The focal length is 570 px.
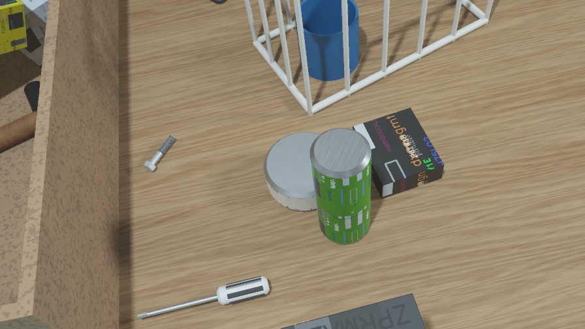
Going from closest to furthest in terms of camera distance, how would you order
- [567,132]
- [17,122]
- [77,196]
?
[77,196]
[567,132]
[17,122]

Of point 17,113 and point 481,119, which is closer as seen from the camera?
point 481,119

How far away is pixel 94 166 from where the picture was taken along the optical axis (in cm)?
58.7

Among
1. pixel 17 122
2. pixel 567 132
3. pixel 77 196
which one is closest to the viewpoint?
pixel 77 196

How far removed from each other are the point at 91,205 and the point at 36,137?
0.314 ft

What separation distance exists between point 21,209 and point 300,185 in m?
0.323

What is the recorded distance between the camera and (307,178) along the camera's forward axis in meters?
0.595

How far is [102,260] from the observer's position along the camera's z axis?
55.4cm

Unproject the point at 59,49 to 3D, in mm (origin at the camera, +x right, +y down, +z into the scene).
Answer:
(-226, -111, 554)

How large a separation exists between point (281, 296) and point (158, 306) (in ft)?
0.405

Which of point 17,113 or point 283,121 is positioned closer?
point 283,121

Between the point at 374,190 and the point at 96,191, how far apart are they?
0.950 feet

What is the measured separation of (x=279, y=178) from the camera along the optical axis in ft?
1.964

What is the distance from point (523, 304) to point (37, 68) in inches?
26.15

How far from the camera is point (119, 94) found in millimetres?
736

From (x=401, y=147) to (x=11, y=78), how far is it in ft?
1.732

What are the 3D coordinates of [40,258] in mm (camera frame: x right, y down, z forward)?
(-187, 70, 426)

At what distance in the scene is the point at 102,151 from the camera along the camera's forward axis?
0.625m

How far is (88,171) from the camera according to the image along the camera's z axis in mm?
567

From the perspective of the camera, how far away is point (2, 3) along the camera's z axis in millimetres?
655

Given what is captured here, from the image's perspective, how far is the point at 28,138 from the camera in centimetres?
70.8

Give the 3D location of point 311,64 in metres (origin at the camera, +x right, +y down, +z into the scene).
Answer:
(0.023, -0.121, 0.699)

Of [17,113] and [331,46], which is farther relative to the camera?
[17,113]
